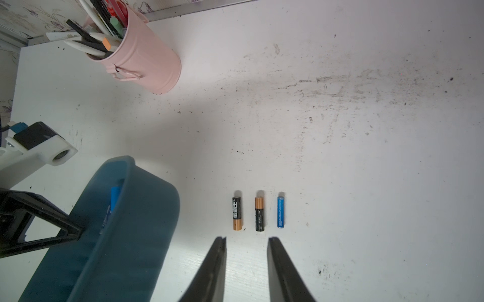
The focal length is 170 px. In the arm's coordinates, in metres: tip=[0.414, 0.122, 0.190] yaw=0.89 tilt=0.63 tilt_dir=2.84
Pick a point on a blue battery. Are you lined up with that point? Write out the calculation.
Blue battery: at (279, 198)
Spot straight below the gripper: (272, 198)
Gap right in the picture: about 0.012 m
Gap up in the picture: about 0.001 m
Picture right, in the arm's axes = (cos(yaw), sin(yaw)) = (cos(0.89), sin(0.89)) = (0.629, 0.777)
Picture up, in the arm's axes = (-sin(yaw), cos(yaw)) = (-0.777, 0.629)
Move = gap right * picture right + gap up * picture up = 0.012 * (0.629, 0.777) + 0.001 * (-0.777, 0.629) = (0.007, 0.010) m
Target = tip + move = (0.414, 0.122) + (0.007, 0.010) = (0.421, 0.132) m
Length of the move = sqrt(0.007^2 + 0.010^2) = 0.012 m
Lined up (within 0.02 m)? 0.012 < 0.02, so yes
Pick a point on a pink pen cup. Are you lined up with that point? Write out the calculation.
Pink pen cup: at (145, 62)
Spot straight below the gripper: (272, 198)
Gap right in the picture: about -0.192 m
Gap up in the picture: about 0.199 m
Picture right, in the arm's axes = (cos(yaw), sin(yaw)) = (cos(0.89), sin(0.89)) = (0.629, 0.777)
Picture up, in the arm's axes = (-sin(yaw), cos(yaw)) = (-0.777, 0.629)
Move = gap right * picture right + gap up * picture up = -0.192 * (0.629, 0.777) + 0.199 * (-0.777, 0.629) = (-0.275, -0.024) m
Target = tip + move = (0.414, 0.122) + (-0.275, -0.024) = (0.139, 0.098) m
Length of the move = sqrt((-0.275)^2 + (-0.024)^2) = 0.276 m
Lined up (within 0.02 m)? 0.276 >= 0.02, so no
